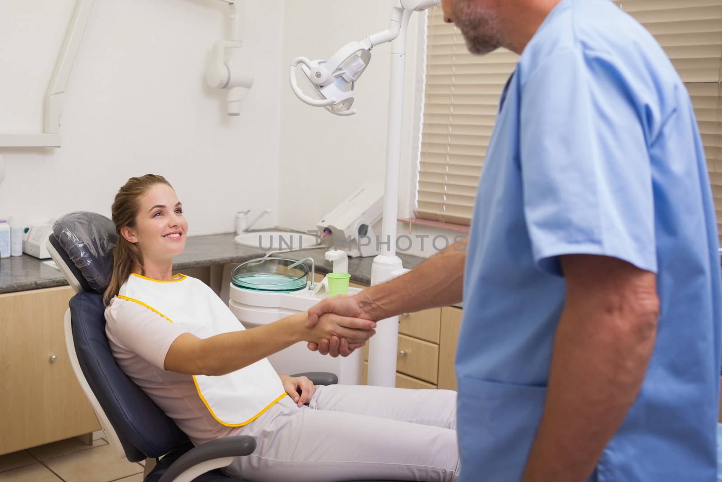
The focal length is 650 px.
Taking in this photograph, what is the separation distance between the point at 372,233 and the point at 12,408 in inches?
65.7

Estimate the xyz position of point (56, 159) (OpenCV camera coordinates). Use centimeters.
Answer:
(-137, -37, 293)

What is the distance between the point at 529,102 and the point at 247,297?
176cm

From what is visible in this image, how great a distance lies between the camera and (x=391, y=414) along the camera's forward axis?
179cm

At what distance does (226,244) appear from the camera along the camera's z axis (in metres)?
3.32

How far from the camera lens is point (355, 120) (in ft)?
11.3

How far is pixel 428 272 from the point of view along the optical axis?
54.5 inches

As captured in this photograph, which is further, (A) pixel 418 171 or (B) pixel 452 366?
(A) pixel 418 171

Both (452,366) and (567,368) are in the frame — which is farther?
(452,366)

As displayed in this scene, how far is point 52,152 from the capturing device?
290 centimetres

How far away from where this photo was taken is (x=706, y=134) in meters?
2.47

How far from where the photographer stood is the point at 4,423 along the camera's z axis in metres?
2.40

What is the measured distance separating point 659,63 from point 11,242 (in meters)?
2.73

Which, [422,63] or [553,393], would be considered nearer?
[553,393]

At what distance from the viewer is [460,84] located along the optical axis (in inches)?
120

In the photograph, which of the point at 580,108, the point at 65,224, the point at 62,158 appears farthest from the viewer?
the point at 62,158

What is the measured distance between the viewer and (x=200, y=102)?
3.42m

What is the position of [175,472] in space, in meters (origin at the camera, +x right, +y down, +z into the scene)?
(-0.43, 0.53, 1.50)

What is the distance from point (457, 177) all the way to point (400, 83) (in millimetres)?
1062

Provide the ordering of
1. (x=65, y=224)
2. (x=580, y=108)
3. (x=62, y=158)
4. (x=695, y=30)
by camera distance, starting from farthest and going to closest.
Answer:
(x=62, y=158)
(x=695, y=30)
(x=65, y=224)
(x=580, y=108)

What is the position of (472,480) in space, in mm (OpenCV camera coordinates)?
(151, 326, 885)

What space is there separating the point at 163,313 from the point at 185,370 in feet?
0.78

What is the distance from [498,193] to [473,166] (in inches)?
91.6
